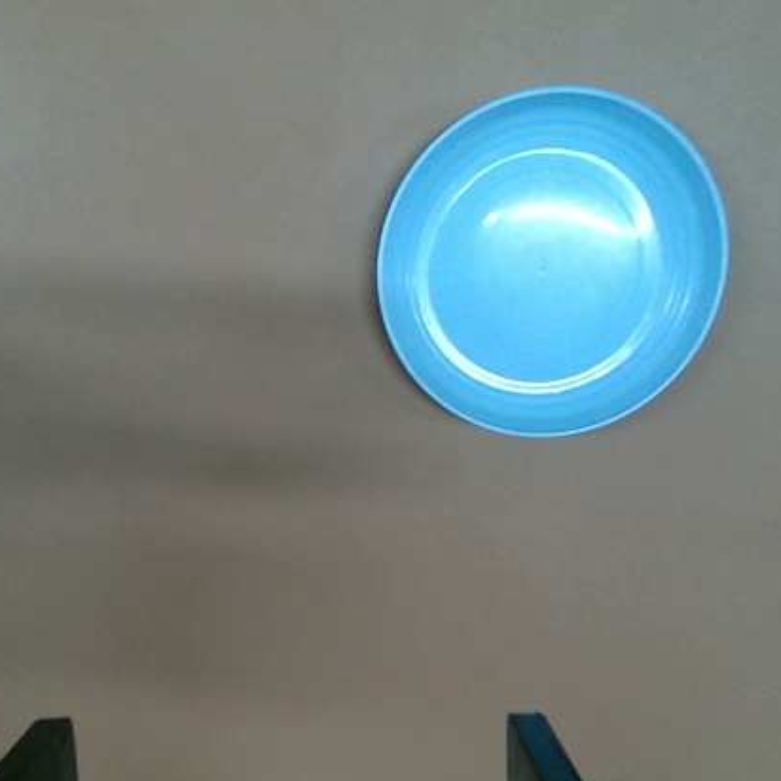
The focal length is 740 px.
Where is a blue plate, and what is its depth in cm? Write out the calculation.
Position in the image: (554, 245)
Endpoints: (553, 88), (553, 435)
Apparent size = 435 - 88 = 347 px
Actual size ~ 19.5 cm
Depth = focal length * actual size / apparent size = 740 * 19.5 / 347 = 41.6 cm
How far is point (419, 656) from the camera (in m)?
0.53
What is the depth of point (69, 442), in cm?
51.4
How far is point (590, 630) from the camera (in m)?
0.51
